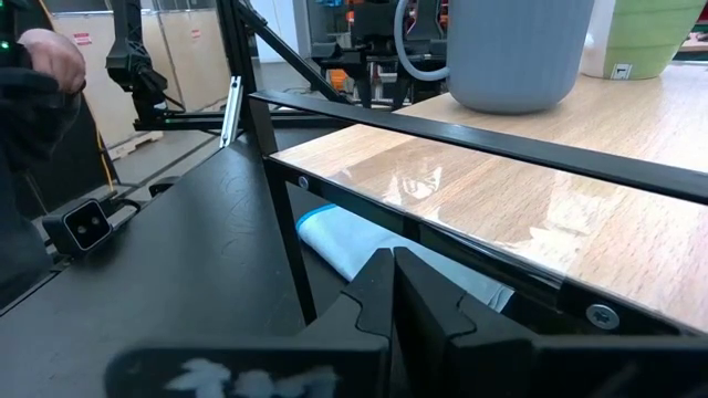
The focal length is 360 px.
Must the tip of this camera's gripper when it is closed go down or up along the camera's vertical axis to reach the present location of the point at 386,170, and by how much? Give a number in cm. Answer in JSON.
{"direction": "up", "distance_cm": 3.2}

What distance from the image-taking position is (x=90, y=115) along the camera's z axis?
7.655ft

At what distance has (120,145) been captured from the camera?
9.230 feet

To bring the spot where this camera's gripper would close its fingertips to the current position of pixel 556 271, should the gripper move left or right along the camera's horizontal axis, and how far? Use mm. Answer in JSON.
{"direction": "right", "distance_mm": 48}

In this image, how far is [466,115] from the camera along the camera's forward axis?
0.245 meters

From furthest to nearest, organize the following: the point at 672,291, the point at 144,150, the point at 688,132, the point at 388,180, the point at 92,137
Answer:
the point at 144,150 → the point at 92,137 → the point at 688,132 → the point at 388,180 → the point at 672,291

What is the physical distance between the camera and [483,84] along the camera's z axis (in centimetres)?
23.1

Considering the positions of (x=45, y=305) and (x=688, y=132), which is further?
(x=45, y=305)

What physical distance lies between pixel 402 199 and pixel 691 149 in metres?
0.149

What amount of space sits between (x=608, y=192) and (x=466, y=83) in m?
0.127

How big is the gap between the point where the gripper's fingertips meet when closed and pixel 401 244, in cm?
23.8

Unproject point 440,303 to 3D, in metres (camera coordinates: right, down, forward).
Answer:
(0.016, 0.020, 0.068)

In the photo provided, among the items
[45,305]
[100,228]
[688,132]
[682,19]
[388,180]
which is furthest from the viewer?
[100,228]

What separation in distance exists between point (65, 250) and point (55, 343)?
0.128 m

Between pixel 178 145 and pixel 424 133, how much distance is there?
355.1cm

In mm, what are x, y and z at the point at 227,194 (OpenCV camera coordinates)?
(-173, -7, 483)

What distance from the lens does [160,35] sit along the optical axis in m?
3.147

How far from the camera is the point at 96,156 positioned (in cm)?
239.6

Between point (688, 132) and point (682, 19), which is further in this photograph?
point (682, 19)

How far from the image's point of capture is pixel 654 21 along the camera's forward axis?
0.849 ft

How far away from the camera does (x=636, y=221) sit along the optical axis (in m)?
0.121

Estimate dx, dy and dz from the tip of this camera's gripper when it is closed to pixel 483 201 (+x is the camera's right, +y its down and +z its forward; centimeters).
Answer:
(4.0, -1.8, 3.0)

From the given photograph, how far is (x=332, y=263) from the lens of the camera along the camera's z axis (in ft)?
1.067

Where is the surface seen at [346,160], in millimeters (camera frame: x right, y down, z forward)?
(-5, -20, 186)

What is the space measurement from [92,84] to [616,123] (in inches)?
125.31

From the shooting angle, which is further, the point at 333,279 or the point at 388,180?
the point at 333,279

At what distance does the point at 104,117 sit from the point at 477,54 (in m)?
3.129
